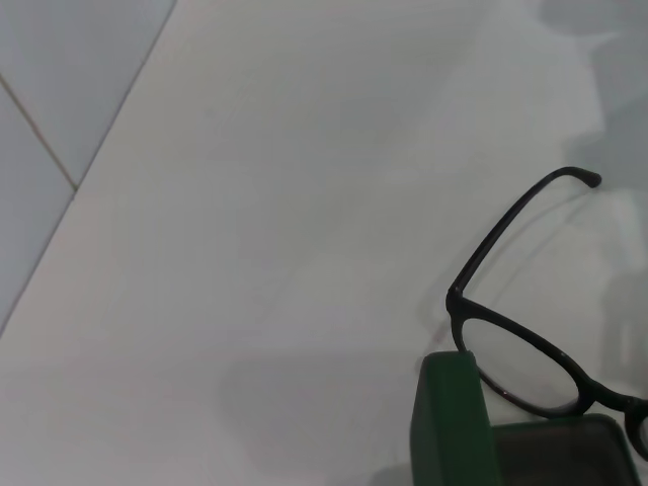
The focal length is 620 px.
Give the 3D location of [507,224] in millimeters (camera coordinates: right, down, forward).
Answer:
(110, -12, 357)

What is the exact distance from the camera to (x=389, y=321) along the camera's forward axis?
1.082 ft

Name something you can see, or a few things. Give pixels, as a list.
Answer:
- glasses (453, 305)
- case (446, 426)

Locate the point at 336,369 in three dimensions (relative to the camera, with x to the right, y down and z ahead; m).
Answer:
(0.010, 0.064, 0.319)

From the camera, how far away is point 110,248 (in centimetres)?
40.9

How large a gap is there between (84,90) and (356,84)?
198 mm

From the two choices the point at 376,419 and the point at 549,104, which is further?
the point at 549,104

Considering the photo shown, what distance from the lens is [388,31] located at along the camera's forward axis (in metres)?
0.50

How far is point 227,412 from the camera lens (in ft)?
1.04

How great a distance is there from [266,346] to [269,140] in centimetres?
17.2

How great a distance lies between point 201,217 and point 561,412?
24.5 centimetres

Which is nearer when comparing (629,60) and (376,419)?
(376,419)

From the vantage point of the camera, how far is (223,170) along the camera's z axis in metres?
0.44

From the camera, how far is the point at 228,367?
0.33m

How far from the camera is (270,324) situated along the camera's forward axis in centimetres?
34.5

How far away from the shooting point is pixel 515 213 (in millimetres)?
360

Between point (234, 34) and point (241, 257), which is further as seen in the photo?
point (234, 34)

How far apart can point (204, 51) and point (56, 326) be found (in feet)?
0.93
